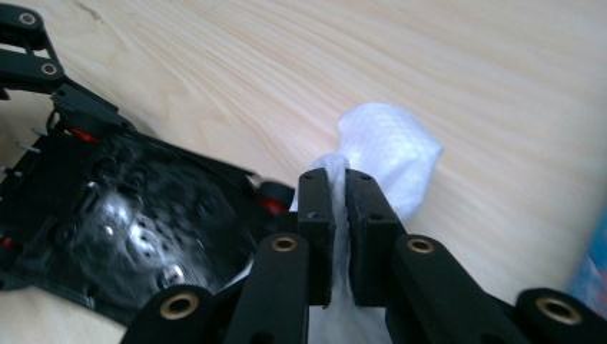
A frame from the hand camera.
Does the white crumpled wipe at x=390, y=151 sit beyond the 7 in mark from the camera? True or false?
false
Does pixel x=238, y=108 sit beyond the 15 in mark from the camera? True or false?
false
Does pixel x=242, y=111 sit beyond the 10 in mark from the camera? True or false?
false
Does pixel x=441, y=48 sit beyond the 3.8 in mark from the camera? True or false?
true
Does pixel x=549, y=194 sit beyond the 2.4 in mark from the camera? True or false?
true
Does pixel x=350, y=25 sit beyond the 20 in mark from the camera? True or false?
false
